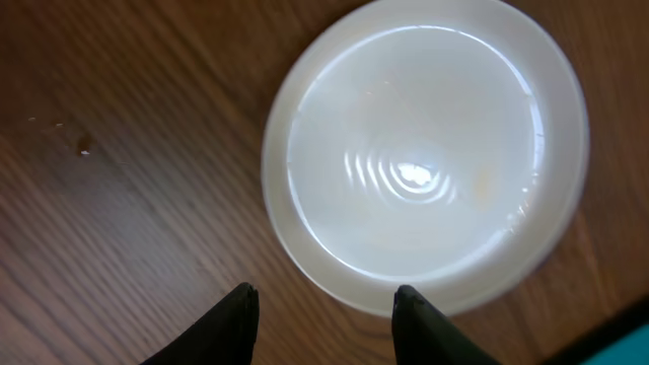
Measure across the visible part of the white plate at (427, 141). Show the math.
Physical span ~ 20.5 cm
Opposite edges: (264, 158), (586, 158)
Span in pixels = 586 - 264 = 322 px
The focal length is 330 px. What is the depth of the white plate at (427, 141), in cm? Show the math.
Distance from the camera = focal length * physical span / span in pixels = 330 * 20.5 / 322 = 21.0 cm
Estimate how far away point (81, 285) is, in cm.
20.7
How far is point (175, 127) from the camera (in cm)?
18.8
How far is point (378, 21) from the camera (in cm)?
17.6
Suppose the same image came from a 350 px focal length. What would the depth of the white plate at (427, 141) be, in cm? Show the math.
Distance from the camera = focal length * physical span / span in pixels = 350 * 20.5 / 322 = 22.3 cm
